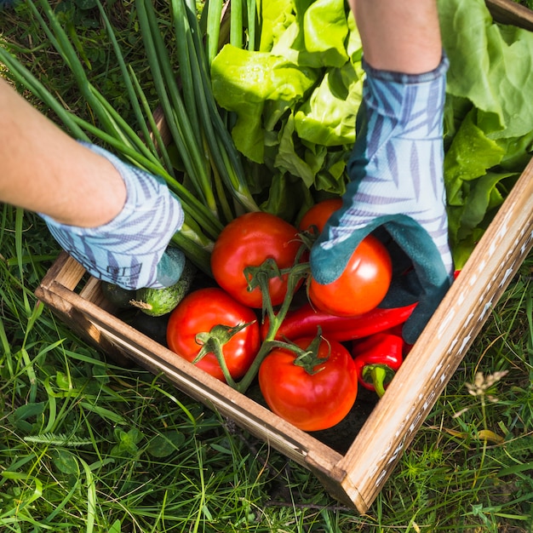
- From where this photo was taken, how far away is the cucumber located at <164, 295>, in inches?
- Depth: 31.3 inches.
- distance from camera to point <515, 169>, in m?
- Roughly 0.762 meters.
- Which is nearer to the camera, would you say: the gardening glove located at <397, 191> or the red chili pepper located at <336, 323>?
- Should be the gardening glove.
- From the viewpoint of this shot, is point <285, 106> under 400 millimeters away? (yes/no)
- No
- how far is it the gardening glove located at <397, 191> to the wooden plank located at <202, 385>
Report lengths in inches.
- My estimate is 8.2 inches.
